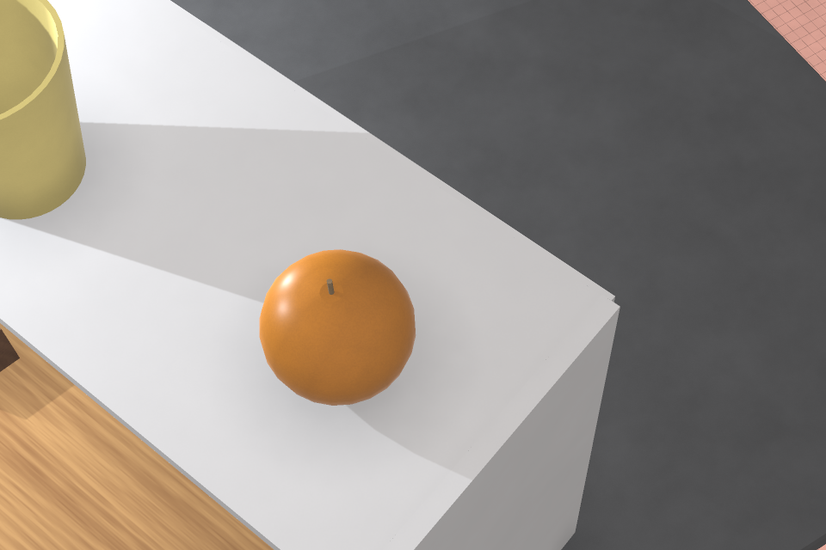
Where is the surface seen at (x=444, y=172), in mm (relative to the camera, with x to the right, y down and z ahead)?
(26, -85, 1133)

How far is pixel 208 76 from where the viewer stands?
0.764 meters

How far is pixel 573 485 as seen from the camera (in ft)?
2.831

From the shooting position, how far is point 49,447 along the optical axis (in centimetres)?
83.1

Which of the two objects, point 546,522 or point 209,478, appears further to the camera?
point 546,522

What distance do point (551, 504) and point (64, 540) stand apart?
0.291m

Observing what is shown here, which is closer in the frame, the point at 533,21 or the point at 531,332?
the point at 531,332

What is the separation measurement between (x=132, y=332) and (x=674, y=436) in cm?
47.2

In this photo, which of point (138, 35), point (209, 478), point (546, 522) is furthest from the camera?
point (546, 522)

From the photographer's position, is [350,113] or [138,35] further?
[350,113]

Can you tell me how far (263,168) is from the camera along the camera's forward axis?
732mm

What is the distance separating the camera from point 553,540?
36.26 inches

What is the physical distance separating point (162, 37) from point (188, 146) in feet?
0.259

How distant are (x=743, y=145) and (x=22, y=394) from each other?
61.6cm

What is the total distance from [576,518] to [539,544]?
7.2cm

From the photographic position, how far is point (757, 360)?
1.038m

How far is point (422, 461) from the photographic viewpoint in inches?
25.44

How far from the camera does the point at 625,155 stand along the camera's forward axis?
1.134 m

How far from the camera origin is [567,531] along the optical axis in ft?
3.107

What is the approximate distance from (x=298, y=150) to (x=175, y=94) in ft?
0.264

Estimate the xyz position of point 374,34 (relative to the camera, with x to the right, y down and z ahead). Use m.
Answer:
(-0.034, -0.211, 1.208)

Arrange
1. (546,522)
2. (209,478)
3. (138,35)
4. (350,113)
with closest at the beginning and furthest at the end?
(209,478), (138,35), (546,522), (350,113)

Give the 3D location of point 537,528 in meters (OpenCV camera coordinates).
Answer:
(0.077, 0.156, 0.846)
